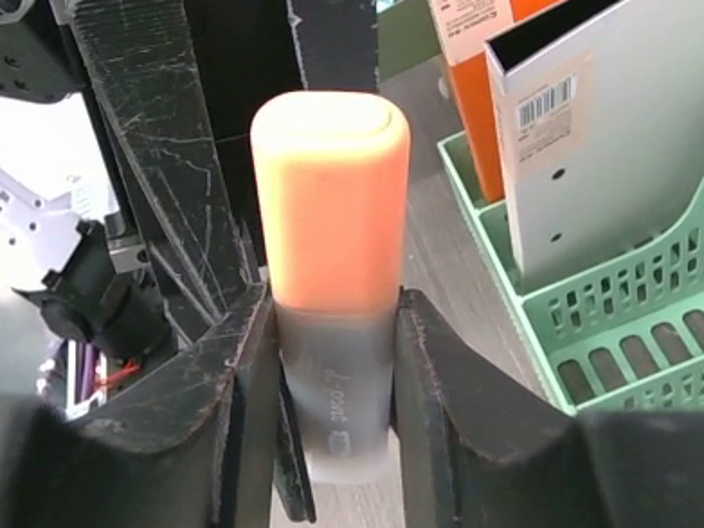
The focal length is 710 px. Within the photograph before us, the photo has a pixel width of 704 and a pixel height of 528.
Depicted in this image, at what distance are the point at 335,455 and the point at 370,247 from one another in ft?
0.21

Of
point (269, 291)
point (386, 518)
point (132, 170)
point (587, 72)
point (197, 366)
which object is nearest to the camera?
point (197, 366)

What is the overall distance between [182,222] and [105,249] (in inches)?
17.30

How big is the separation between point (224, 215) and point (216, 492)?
0.09m

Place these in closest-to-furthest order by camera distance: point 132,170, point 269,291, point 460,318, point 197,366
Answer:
point 197,366 → point 269,291 → point 132,170 → point 460,318

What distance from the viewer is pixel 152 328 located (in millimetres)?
631

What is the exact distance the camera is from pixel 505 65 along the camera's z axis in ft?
0.92

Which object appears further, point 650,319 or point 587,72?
point 650,319

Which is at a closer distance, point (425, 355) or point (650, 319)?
point (425, 355)

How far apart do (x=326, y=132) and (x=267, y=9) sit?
2.71 inches

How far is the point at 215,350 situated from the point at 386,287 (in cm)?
3.5

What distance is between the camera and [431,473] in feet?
0.29

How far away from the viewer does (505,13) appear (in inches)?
14.66

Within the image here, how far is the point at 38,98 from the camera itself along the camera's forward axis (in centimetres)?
27.0

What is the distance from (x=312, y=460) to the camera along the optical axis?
0.17 m

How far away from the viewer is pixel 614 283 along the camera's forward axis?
0.47 m

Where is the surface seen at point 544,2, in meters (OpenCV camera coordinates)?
(0.105, -0.142, 0.375)

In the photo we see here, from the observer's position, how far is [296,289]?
0.13m

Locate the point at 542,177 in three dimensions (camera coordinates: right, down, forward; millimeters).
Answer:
(98, -45, 361)

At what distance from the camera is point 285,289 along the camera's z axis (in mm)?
127

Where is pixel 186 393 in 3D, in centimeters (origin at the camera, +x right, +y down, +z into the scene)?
(-2.1, 1.6, 8.9)

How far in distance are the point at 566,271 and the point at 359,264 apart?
403 mm

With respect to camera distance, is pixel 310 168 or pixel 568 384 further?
pixel 568 384
